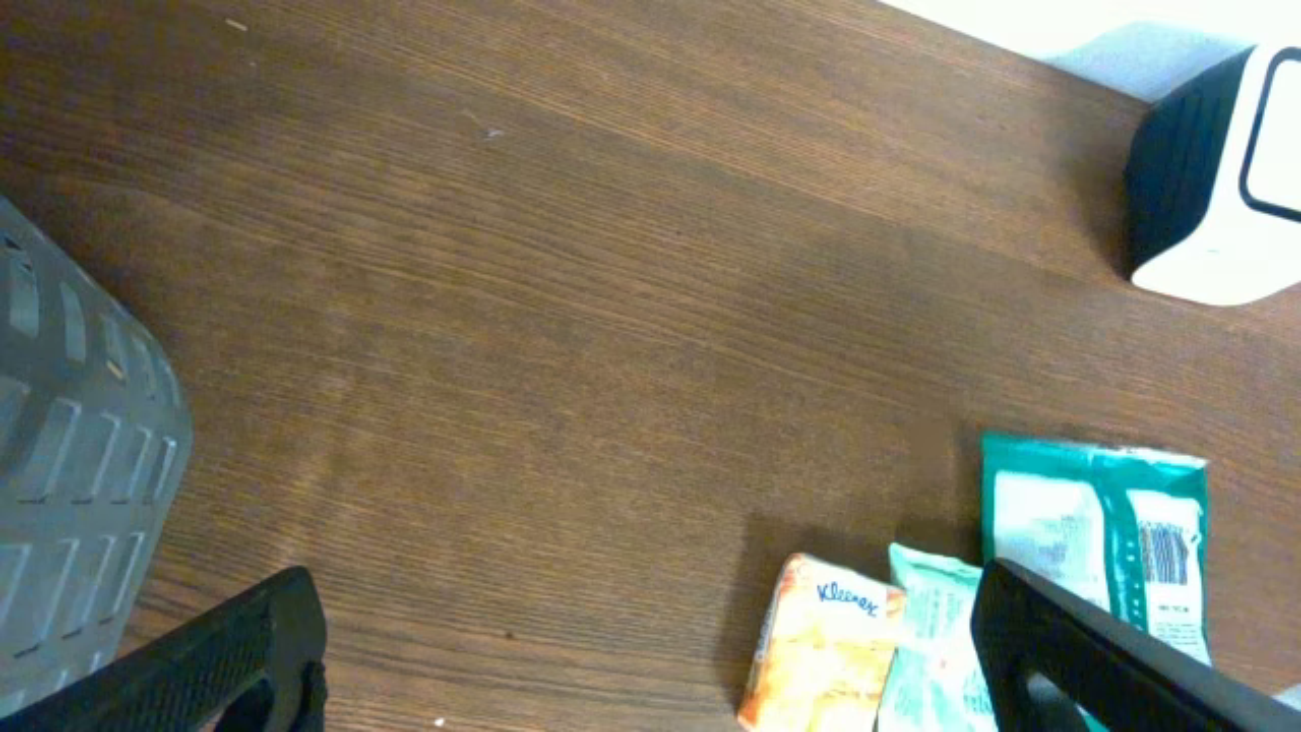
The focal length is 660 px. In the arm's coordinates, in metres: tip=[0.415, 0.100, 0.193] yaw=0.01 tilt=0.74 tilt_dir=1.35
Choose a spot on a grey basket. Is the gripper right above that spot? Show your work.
Grey basket: at (96, 430)
Where the gripper would land: (548, 562)
Error right in the picture: about -0.137 m
Error up in the picture: about 0.036 m
Picture right, in the arm's axes = (cos(yaw), sin(yaw)) = (cos(0.01), sin(0.01)) = (1.000, 0.010)
Picture up, in the arm's axes = (-sin(yaw), cos(yaw)) = (-0.010, 1.000)
Move = error right * picture right + error up * picture up = -0.137 * (1.000, 0.010) + 0.036 * (-0.010, 1.000) = (-0.137, 0.035) m
New position = tip + move = (0.415, 0.100) + (-0.137, 0.035) = (0.278, 0.135) m
Length of the move = sqrt((-0.137)^2 + 0.035^2) = 0.141 m
Lined up (within 0.02 m)? 0.141 >= 0.02, so no
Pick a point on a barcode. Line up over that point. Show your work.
Barcode: at (1163, 535)
Where the gripper would land: (548, 562)
Error right in the picture: about 0.319 m
Error up in the picture: about 0.015 m
Picture right, in the arm's axes = (cos(yaw), sin(yaw)) = (cos(0.01), sin(0.01)) = (1.000, 0.010)
Picture up, in the arm's axes = (-sin(yaw), cos(yaw)) = (-0.010, 1.000)
Move = error right * picture right + error up * picture up = 0.319 * (1.000, 0.010) + 0.015 * (-0.010, 1.000) = (0.319, 0.018) m
New position = tip + move = (0.415, 0.100) + (0.319, 0.018) = (0.734, 0.118) m
Length of the move = sqrt(0.319^2 + 0.018^2) = 0.320 m
Already lined up (within 0.02 m)? 0.320 >= 0.02, so no
